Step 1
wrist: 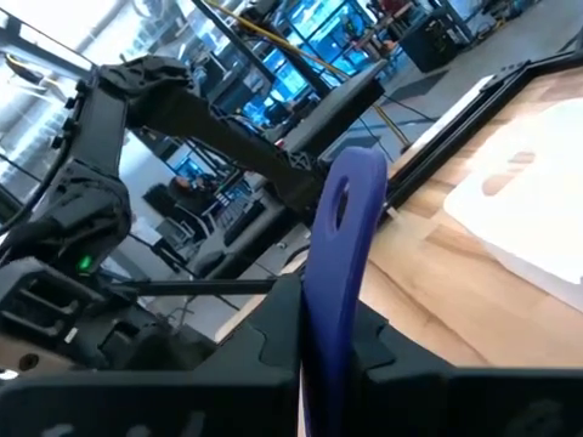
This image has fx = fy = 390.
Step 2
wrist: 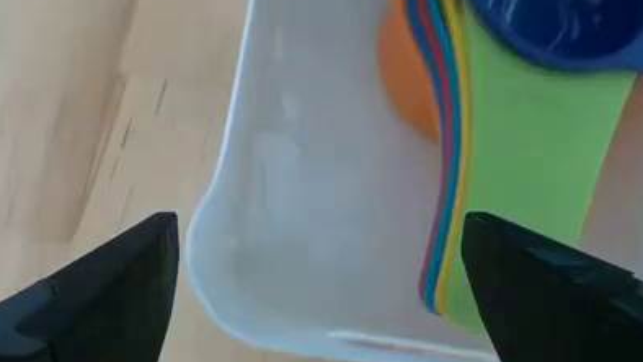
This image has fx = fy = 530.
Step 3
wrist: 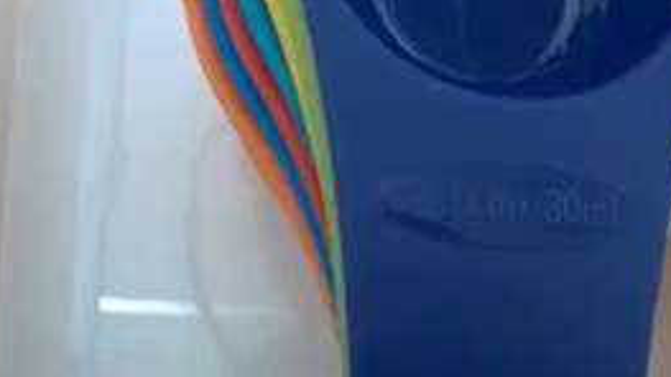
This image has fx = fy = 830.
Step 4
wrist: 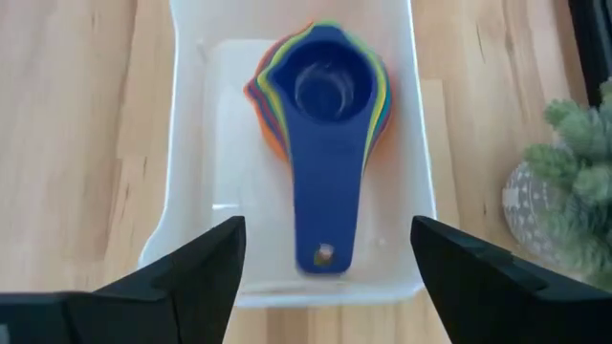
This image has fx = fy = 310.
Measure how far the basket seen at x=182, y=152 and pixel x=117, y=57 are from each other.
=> 9.8 centimeters
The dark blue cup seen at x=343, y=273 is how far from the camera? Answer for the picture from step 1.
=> 7.3 centimeters
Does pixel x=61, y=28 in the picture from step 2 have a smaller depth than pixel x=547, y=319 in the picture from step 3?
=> no
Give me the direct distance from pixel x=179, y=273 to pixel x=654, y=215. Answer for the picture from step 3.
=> 10.5 centimeters
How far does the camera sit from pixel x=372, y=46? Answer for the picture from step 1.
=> 473.5 centimeters
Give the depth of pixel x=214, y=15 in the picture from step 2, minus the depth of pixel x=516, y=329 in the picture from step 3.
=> 13.9 centimeters
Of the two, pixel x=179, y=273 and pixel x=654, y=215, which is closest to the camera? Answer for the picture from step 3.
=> pixel x=654, y=215
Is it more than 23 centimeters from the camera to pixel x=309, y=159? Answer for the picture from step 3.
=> no
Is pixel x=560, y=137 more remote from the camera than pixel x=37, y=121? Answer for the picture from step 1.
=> no
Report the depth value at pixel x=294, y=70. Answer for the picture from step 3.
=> 9.8 centimeters
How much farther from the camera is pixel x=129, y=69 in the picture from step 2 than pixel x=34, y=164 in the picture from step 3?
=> 4.5 centimeters
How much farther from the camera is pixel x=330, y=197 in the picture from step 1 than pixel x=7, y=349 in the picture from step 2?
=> 3.8 centimeters
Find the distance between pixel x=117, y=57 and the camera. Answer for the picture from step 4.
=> 24.8 centimeters
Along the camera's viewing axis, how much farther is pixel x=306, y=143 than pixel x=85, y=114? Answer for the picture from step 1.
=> 65.6 centimeters
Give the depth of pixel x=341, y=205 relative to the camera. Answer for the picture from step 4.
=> 16.7 centimeters
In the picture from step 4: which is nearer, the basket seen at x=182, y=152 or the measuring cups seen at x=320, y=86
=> the measuring cups
